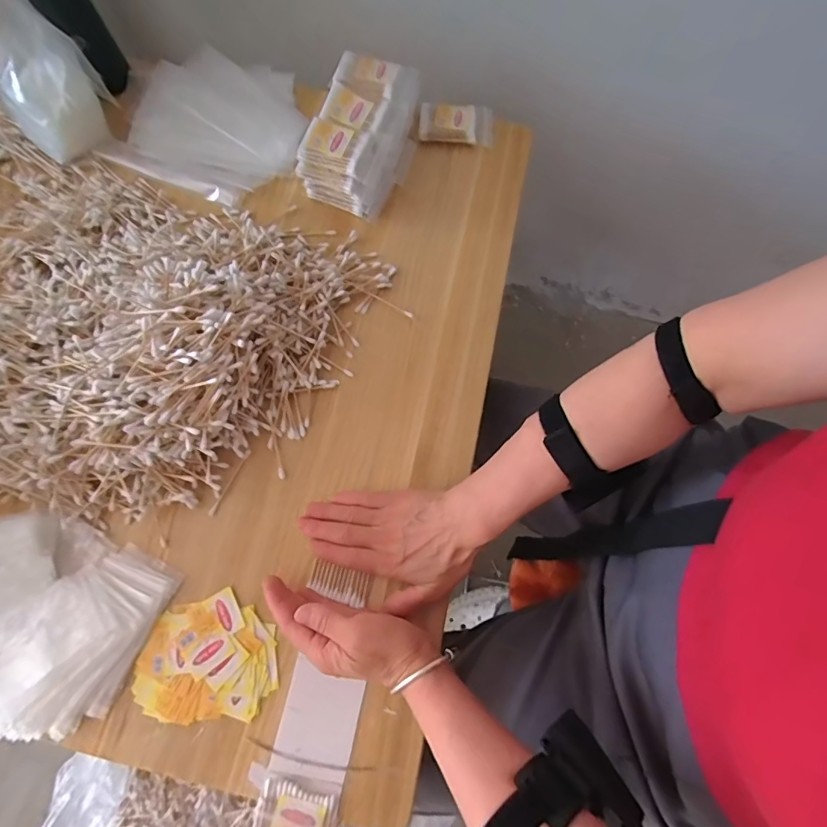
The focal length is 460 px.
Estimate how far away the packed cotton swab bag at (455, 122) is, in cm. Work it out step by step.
Endpoints: (419, 120), (493, 127)
True size ≈ 8.9 cm
Size in pixels = √((493 − 419)² + (127 − 120)²) = 74 px
Depth = focal length × true size ÷ size in pixels = 460 × 8.9 ÷ 74 = 55.3 cm
